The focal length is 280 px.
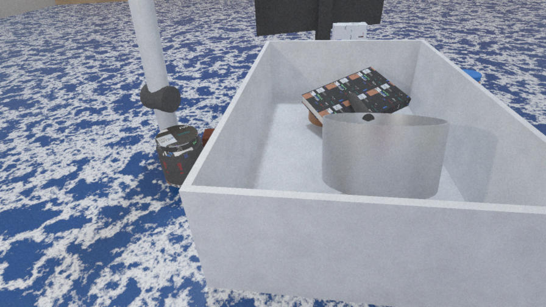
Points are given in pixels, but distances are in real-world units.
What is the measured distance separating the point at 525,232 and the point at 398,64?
593mm

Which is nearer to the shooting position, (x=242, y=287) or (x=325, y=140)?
(x=242, y=287)

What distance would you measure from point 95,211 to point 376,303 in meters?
0.470

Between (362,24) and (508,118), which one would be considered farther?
(362,24)

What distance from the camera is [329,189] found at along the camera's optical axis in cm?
51.5

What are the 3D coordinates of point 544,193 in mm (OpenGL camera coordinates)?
(307, -45, -321)

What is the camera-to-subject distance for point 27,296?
1.219 ft

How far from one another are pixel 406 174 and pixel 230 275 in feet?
0.817

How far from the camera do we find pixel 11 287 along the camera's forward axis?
15.05 inches

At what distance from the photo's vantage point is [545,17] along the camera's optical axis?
1.681m

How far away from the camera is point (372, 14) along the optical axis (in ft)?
3.778

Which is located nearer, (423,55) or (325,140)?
(325,140)

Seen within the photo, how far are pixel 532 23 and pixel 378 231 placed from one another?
203.2cm

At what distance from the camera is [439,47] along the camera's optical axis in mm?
1255

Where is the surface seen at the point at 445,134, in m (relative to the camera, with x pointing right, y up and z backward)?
(0.216, 0.024, -0.354)

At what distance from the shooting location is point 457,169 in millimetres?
509

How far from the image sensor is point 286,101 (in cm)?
83.6
